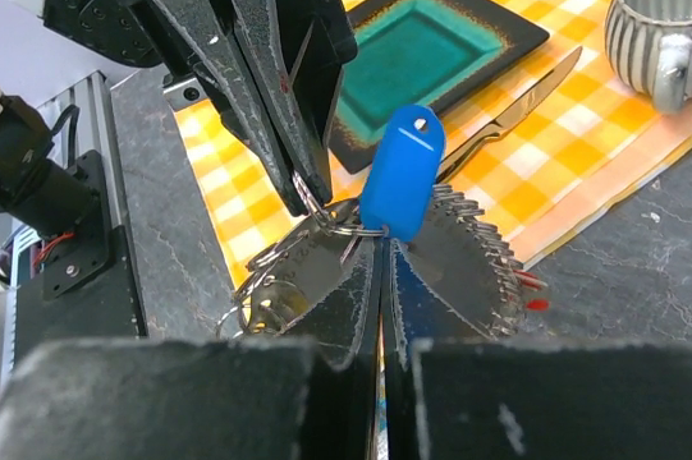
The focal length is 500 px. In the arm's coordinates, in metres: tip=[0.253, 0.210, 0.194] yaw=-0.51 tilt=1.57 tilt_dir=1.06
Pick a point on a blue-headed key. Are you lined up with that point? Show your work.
Blue-headed key: pixel (394, 202)
Where the gripper would land, going straight down: (485, 416)
Error right in the image: about 0.004 m
Error up in the image: about 0.013 m
Image right, in the arm's axes = (cos(yaw), sin(yaw)) = (cos(-0.51), sin(-0.51)) = (0.873, -0.488)
Image up, in the arm's axes = (-sin(yaw), cos(yaw)) = (0.488, 0.873)
Move = error right * image right + error up * image up = 0.004 * (0.873, -0.488) + 0.013 * (0.488, 0.873) = (0.010, 0.009) m
Target = tip + move = (0.253, 0.210) + (0.010, 0.009) = (0.263, 0.219) m
Distance to move = sqrt(0.010^2 + 0.009^2) = 0.013 m
Lined up (within 0.02 m)? 0.013 < 0.02, so yes
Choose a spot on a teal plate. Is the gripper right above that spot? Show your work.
Teal plate: pixel (434, 40)
Where the gripper would land, going straight down: (485, 416)
Error right in the image: about -0.004 m
Error up in the image: about 0.337 m
Image right, in the arm's axes = (cos(yaw), sin(yaw)) = (cos(-0.51), sin(-0.51)) = (0.873, -0.488)
Image up, in the arm's axes = (-sin(yaw), cos(yaw)) = (0.488, 0.873)
Move = error right * image right + error up * image up = -0.004 * (0.873, -0.488) + 0.337 * (0.488, 0.873) = (0.161, 0.296) m
Target = tip + move = (0.253, 0.210) + (0.161, 0.296) = (0.414, 0.506) m
Distance to move = sqrt(0.161^2 + 0.296^2) = 0.337 m
Lined up (within 0.02 m)? 0.337 >= 0.02, so no
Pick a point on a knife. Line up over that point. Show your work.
Knife: pixel (541, 90)
Where the gripper would land, going straight down: (485, 416)
Error right in the image: about 0.078 m
Error up in the image: about 0.240 m
Image right, in the arm's axes = (cos(yaw), sin(yaw)) = (cos(-0.51), sin(-0.51)) = (0.873, -0.488)
Image up, in the arm's axes = (-sin(yaw), cos(yaw)) = (0.488, 0.873)
Move = error right * image right + error up * image up = 0.078 * (0.873, -0.488) + 0.240 * (0.488, 0.873) = (0.185, 0.171) m
Target = tip + move = (0.253, 0.210) + (0.185, 0.171) = (0.438, 0.381) m
Distance to move = sqrt(0.185^2 + 0.171^2) = 0.252 m
Lined up already (within 0.02 m)? 0.252 >= 0.02, so no
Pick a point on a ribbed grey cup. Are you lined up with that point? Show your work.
Ribbed grey cup: pixel (672, 51)
Where the gripper would land, going straight down: (485, 416)
Error right in the image: about 0.149 m
Error up in the image: about 0.174 m
Image right, in the arm's axes = (cos(yaw), sin(yaw)) = (cos(-0.51), sin(-0.51)) = (0.873, -0.488)
Image up, in the arm's axes = (-sin(yaw), cos(yaw)) = (0.488, 0.873)
Move = error right * image right + error up * image up = 0.149 * (0.873, -0.488) + 0.174 * (0.488, 0.873) = (0.215, 0.079) m
Target = tip + move = (0.253, 0.210) + (0.215, 0.079) = (0.468, 0.289) m
Distance to move = sqrt(0.215^2 + 0.079^2) = 0.229 m
Lined up (within 0.02 m)? 0.229 >= 0.02, so no
